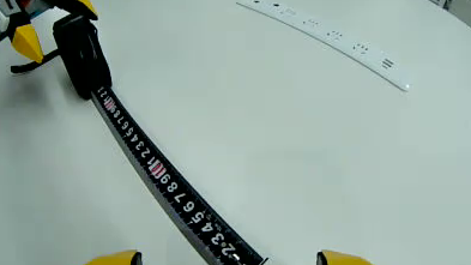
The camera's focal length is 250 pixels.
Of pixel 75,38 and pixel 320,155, pixel 75,38 is higher.
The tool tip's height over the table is 1.4 inches.
